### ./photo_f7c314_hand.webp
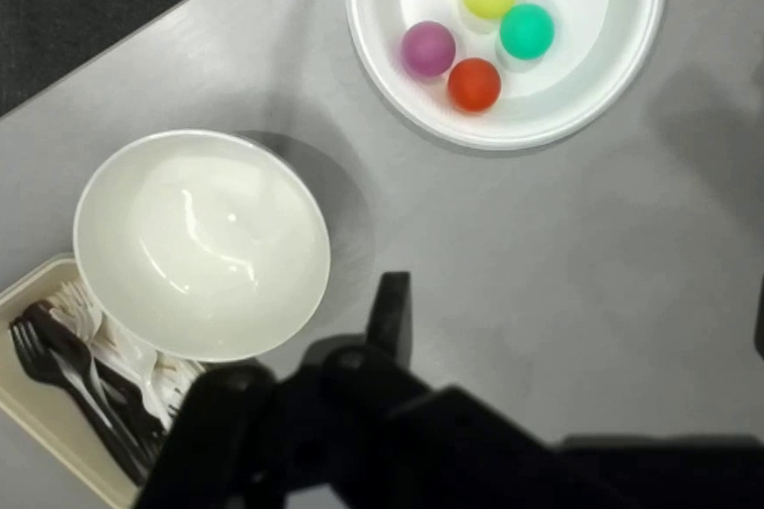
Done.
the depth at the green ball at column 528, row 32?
about 44.8 centimeters
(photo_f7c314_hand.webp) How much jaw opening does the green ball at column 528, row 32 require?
about 3.9 centimeters
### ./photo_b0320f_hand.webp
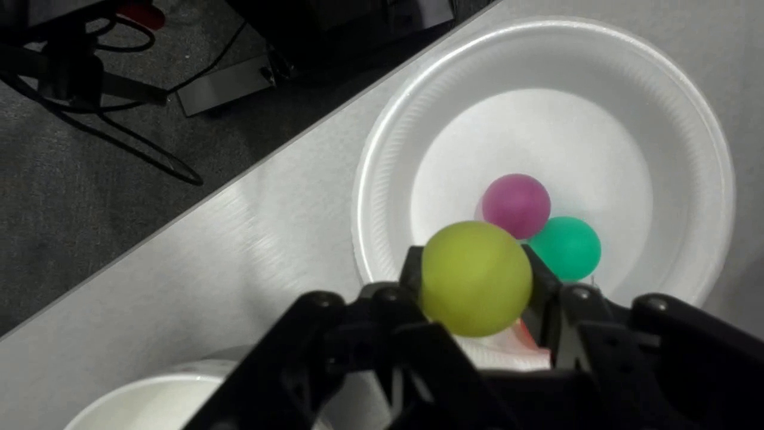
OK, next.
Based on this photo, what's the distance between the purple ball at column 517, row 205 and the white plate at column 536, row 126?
about 6.1 centimeters
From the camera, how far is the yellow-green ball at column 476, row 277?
about 14.3 centimeters
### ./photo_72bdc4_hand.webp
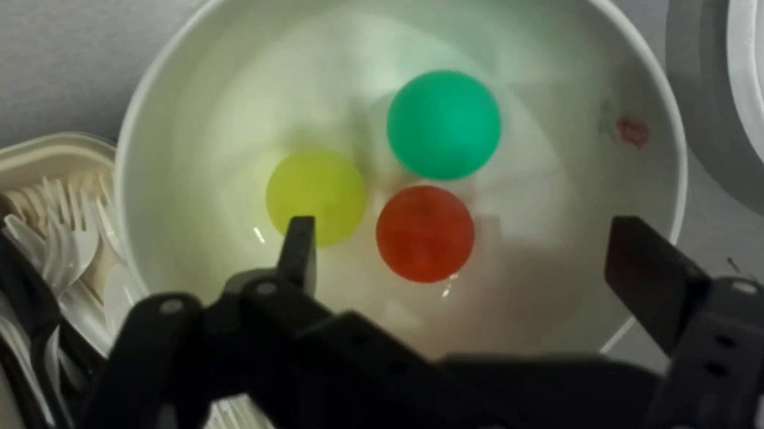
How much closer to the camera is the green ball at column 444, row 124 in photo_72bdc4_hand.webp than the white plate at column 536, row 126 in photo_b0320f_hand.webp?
8.3 centimeters
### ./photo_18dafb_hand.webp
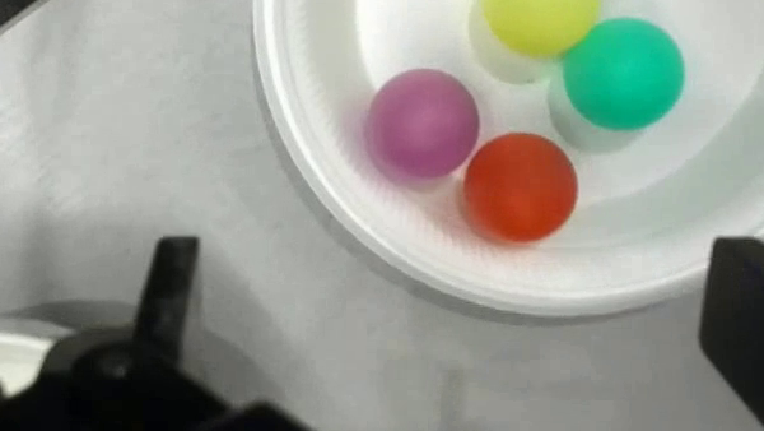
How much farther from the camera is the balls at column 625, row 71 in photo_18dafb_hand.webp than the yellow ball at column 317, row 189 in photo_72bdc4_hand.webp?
11.2 centimeters
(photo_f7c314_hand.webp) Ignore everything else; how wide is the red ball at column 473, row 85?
about 3.9 centimeters
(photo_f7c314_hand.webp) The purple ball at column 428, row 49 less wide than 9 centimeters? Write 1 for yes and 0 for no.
1
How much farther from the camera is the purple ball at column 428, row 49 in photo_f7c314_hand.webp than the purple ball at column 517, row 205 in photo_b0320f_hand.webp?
19.8 centimeters
